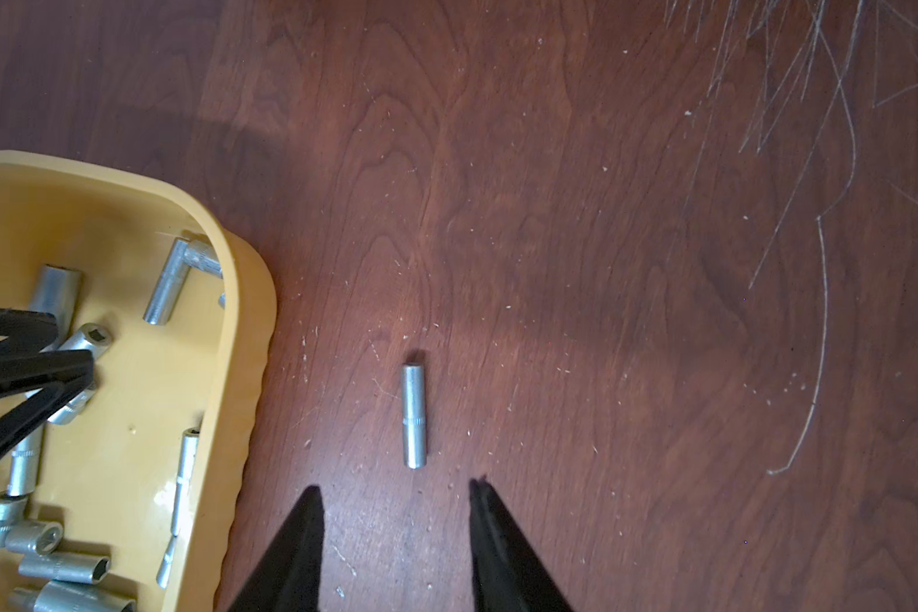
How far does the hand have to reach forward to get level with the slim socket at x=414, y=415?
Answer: 84mm.
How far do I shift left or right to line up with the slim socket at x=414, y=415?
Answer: 3mm to the right.
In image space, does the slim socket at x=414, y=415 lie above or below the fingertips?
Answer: Above.
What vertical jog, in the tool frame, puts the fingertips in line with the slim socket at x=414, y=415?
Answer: 50mm down.
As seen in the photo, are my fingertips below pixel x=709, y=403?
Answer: Yes.
